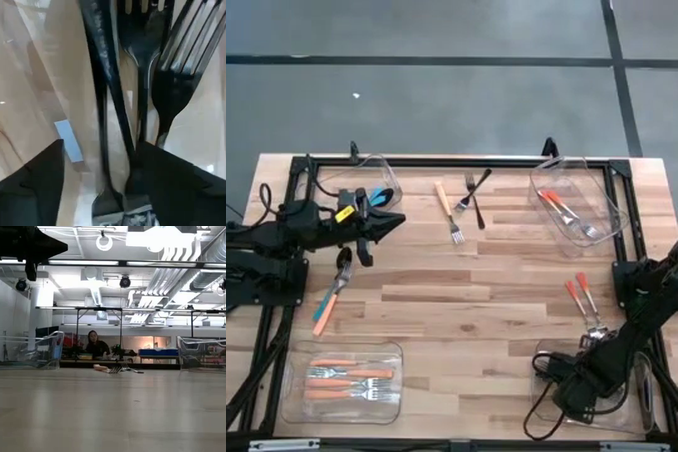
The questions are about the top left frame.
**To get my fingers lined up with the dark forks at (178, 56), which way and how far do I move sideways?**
Looks like 0.031 m to the right.

